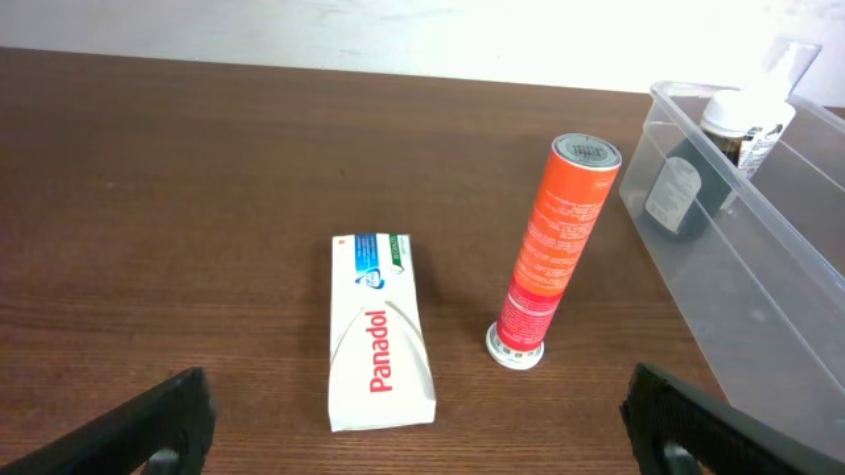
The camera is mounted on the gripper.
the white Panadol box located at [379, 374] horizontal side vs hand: Left
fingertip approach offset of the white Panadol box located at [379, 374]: 8.8 centimetres
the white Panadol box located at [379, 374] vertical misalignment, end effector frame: Down by 8.0 centimetres
